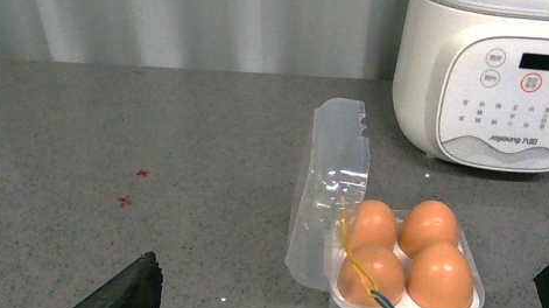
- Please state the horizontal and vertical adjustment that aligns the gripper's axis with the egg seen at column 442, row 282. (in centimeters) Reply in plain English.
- Lining up the fingers on the egg seen at column 442, row 282 means moving them 7cm to the right and 13cm down.
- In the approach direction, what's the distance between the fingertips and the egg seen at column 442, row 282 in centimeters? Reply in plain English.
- The gripper's remaining advance to be level with the egg seen at column 442, row 282 is 13cm.
